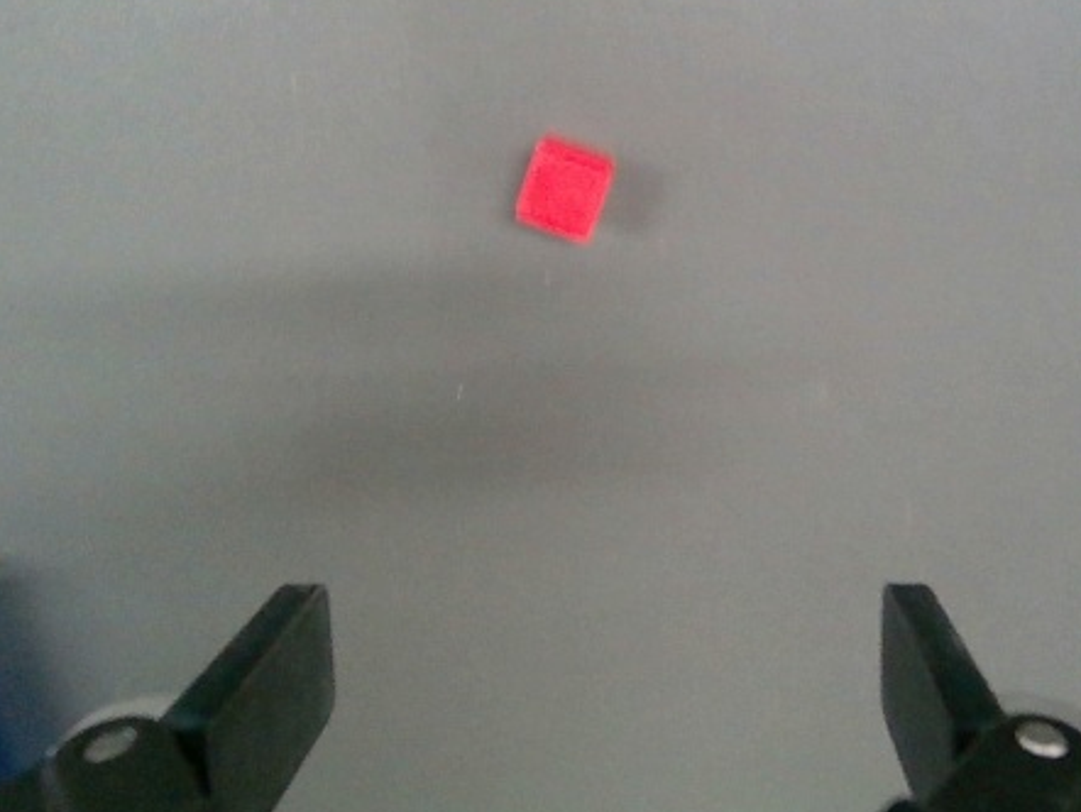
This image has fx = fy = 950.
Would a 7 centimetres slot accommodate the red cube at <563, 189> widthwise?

Yes

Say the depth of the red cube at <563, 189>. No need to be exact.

45 centimetres

